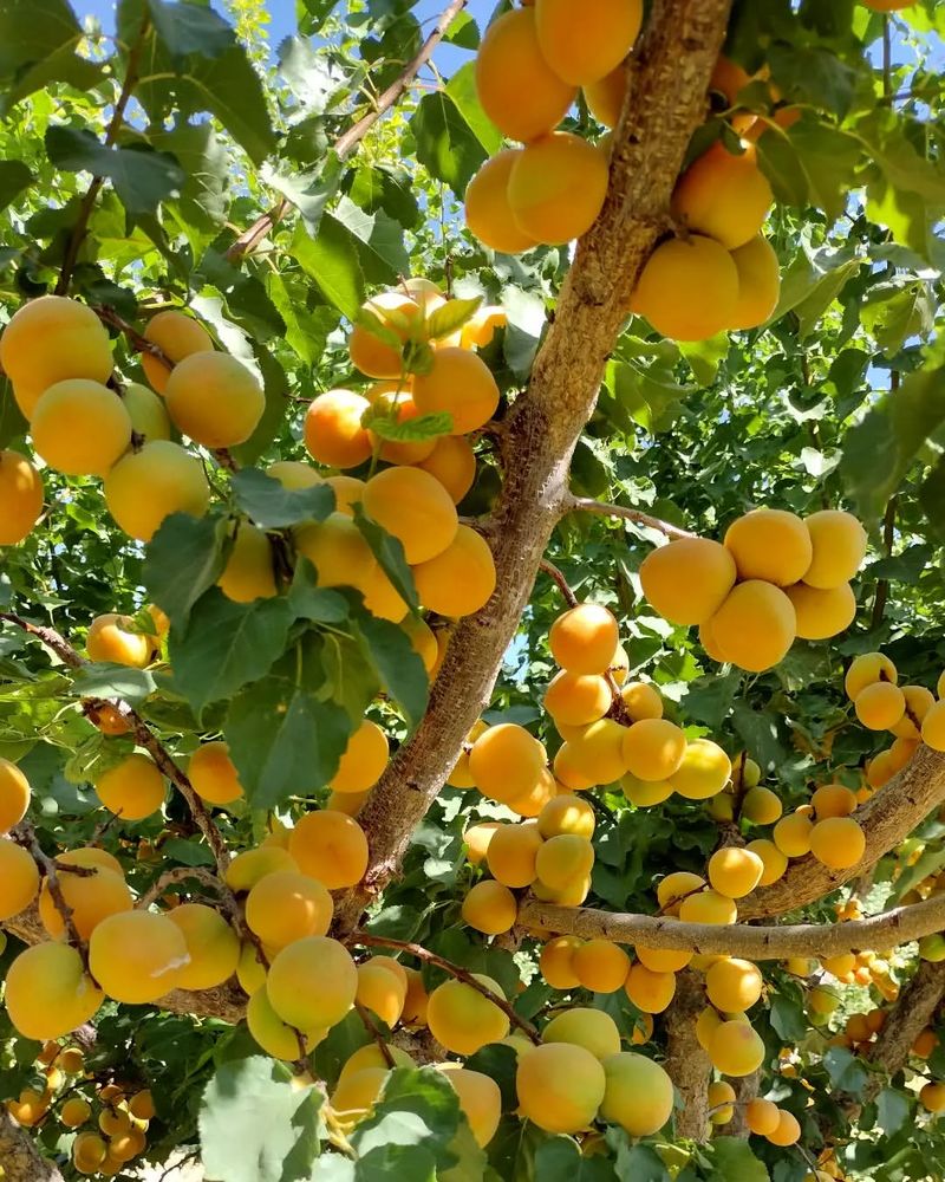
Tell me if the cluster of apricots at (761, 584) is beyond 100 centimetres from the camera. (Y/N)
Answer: N.
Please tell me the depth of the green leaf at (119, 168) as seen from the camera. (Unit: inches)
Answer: That's 21.9 inches.
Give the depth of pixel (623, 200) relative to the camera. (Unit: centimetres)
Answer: Looks like 57.1 centimetres.
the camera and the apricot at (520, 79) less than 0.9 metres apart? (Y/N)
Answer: Y.
